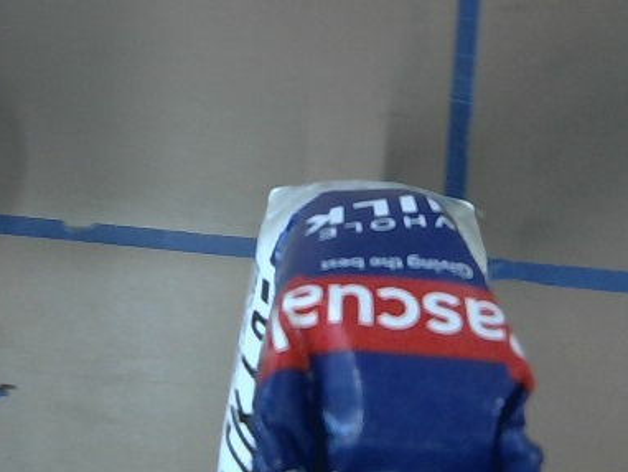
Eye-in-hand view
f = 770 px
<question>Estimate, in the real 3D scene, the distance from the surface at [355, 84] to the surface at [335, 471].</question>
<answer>25.2 cm.</answer>
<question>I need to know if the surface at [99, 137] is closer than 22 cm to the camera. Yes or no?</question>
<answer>No.</answer>
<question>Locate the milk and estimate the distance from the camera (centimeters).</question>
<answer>[386, 350], 13.2 cm</answer>
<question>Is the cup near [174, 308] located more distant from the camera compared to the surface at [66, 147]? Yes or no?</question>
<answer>Can't see any cup.</answer>
